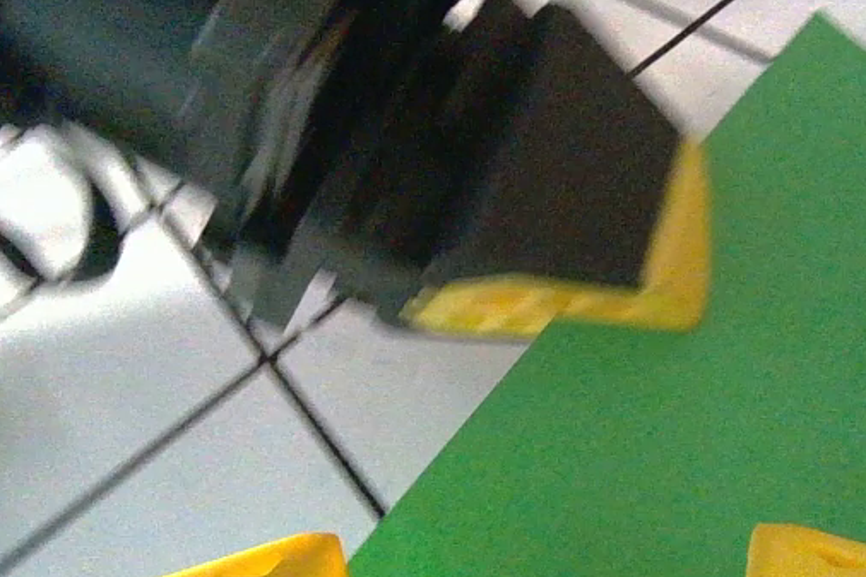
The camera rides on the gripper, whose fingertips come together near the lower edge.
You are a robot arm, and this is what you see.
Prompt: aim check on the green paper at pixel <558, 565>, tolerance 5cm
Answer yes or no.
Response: Yes.

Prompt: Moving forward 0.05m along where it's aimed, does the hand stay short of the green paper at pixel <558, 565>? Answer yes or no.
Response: No.

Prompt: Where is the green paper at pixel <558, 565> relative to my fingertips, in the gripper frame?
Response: Right by 0.4cm; down by 2.4cm; forward by 2.3cm.

